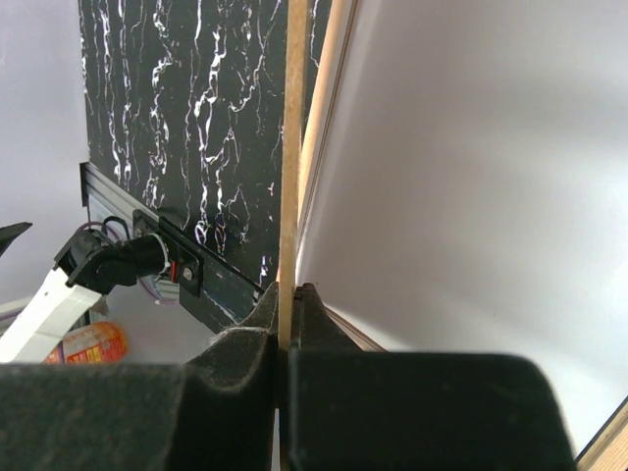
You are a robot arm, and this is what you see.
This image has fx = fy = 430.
Input: I'm checking: the surface at (354, 382) further than 1.7 centimeters from the camera? Reply YES or NO.
Output: YES
Input: Please tell me the depth of the surface at (309, 111) as seen from the camera. Roughly is fine.
Output: 42 centimeters
Input: From the viewpoint of this shot, is the surface at (435, 255) under 23 centimeters away? Reply YES or NO.
Output: NO
Input: Find the depth of the surface at (544, 232). Roughly is fine.
Output: 30 centimeters
Input: Check whether the distance from the camera to the surface at (330, 212) is below 23 centimeters. Reply YES or NO.
Output: NO
Input: Compare the depth of the surface at (29, 234) and the surface at (192, 250); which is closer to the camera?
Output: The surface at (192, 250)
